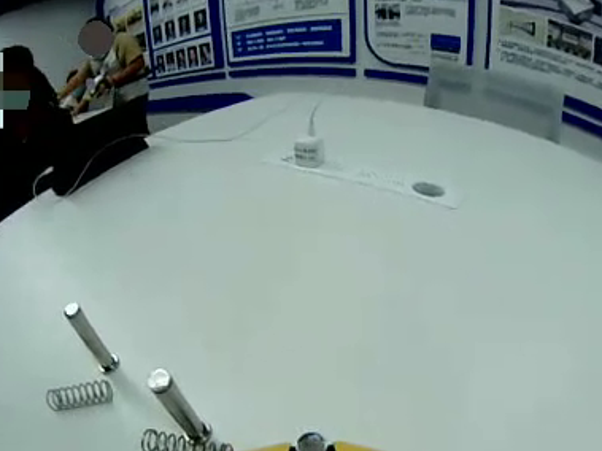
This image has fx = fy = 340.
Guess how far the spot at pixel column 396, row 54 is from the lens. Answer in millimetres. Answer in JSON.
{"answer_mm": 1894}
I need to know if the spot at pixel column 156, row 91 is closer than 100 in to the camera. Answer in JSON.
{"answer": false}
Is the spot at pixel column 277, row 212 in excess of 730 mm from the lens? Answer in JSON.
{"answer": false}
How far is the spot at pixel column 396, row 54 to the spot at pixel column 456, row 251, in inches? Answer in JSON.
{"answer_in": 79.6}
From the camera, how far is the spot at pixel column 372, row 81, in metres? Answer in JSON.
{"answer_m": 2.101}
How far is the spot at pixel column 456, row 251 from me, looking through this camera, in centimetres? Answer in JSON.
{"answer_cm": 28.8}
